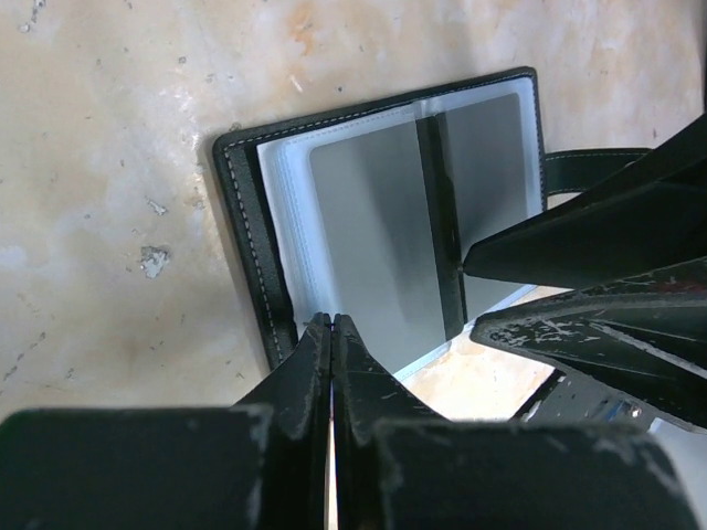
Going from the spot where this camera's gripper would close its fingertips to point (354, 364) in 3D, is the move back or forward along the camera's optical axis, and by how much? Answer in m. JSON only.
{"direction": "back", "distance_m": 0.047}

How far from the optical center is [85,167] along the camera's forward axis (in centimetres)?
11.5

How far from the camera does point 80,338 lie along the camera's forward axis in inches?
4.71

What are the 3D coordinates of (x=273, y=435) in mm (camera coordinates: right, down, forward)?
(-6, 13, 37)

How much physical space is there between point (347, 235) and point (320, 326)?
1.51 inches

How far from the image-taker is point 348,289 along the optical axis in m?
0.163

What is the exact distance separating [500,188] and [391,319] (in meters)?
0.077

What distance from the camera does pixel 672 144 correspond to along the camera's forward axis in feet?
0.509

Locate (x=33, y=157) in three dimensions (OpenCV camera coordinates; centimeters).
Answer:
(-7.5, -2.5, 10.8)

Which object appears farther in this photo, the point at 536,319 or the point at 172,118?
the point at 536,319

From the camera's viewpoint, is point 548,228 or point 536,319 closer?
point 536,319

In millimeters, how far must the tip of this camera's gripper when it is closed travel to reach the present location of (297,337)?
13

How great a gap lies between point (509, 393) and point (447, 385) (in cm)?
5.2

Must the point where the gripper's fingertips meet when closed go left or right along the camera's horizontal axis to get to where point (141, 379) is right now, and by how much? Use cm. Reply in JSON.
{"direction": "left", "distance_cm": 5.3}

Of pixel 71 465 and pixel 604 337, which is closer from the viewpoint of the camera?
pixel 71 465

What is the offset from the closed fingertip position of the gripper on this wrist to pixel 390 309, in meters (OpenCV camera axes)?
(0.020, -0.003, 0.027)

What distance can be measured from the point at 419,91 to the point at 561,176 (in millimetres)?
99

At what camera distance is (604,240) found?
0.169m

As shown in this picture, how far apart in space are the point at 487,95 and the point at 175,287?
0.140m

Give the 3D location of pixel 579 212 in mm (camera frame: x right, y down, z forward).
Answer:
(75, -18, 162)

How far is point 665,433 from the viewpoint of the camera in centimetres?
39.3

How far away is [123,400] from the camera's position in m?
0.129

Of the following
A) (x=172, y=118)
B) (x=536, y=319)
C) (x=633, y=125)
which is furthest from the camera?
(x=633, y=125)

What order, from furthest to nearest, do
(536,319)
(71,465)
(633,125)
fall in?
(633,125) → (536,319) → (71,465)

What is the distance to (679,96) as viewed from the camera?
1.058ft

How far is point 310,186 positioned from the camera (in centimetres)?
15.0

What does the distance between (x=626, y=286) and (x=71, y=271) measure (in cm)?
14.9
